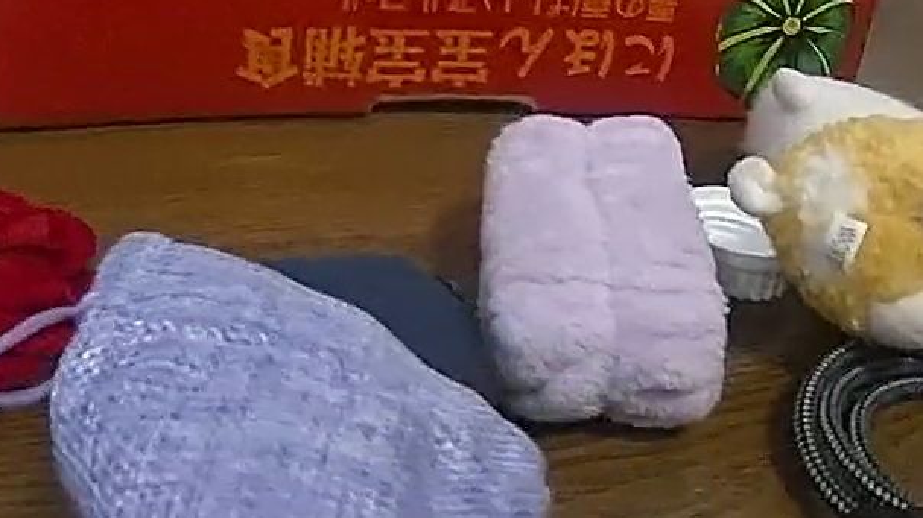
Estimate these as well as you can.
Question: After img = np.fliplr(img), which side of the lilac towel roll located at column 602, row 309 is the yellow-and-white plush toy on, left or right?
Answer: left

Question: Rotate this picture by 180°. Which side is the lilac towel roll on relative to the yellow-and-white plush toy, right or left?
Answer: right

